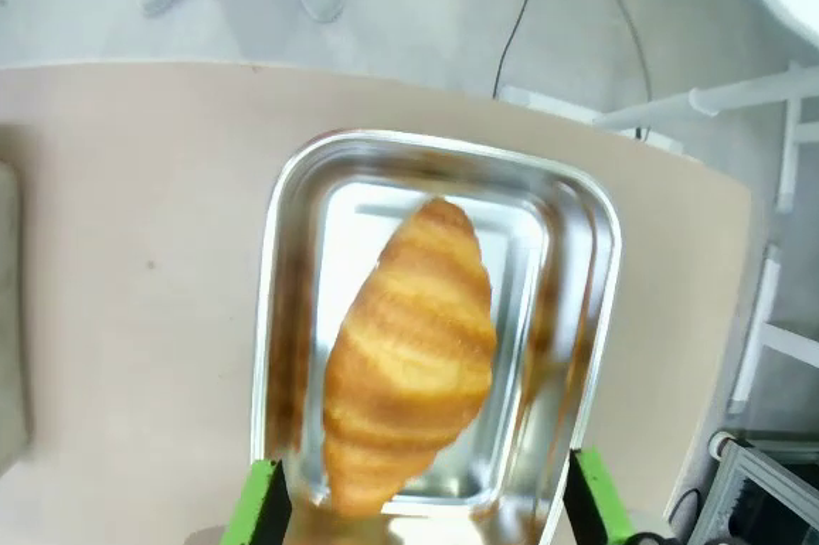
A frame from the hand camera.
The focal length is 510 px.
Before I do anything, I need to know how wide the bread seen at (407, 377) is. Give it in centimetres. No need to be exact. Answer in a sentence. The physical width of the bread seen at (407, 377) comes out to 6 cm.
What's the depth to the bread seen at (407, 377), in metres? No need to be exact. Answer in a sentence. Along the camera's viewing axis, the bread seen at (407, 377) is 0.19 m out.
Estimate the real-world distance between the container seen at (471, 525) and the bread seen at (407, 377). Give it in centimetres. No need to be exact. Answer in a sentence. The direct distance between the container seen at (471, 525) and the bread seen at (407, 377) works out to 11 cm.
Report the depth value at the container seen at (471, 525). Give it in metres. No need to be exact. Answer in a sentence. Relative to the camera, the container seen at (471, 525) sits at a depth of 0.25 m.
